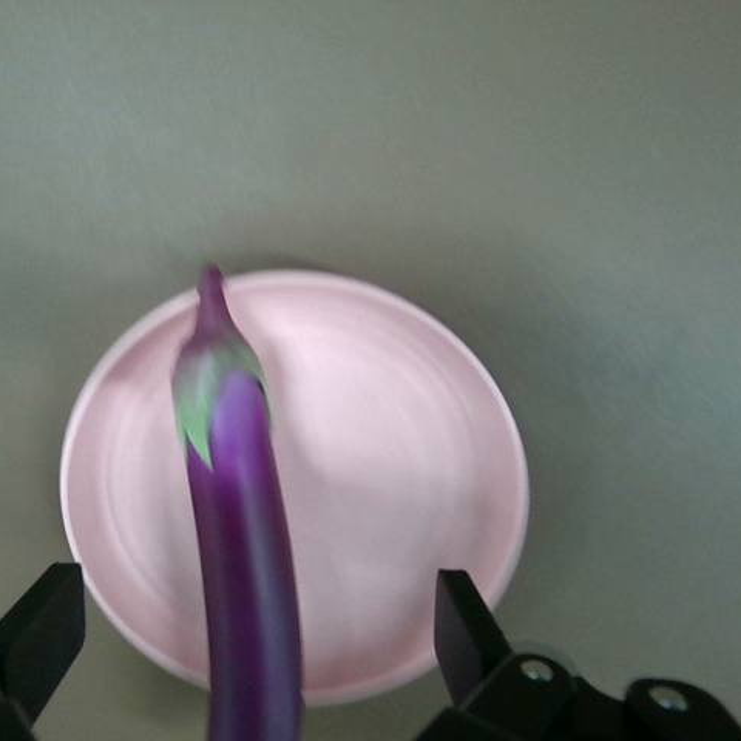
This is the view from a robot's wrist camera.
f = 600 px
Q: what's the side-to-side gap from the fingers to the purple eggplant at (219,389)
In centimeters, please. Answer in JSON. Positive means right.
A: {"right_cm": -1.8}
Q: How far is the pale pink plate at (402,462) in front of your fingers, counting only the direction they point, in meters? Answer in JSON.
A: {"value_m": 0.104}
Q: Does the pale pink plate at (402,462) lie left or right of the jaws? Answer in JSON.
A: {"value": "right"}
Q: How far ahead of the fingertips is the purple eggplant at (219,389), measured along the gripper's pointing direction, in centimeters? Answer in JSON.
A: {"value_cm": 6.0}
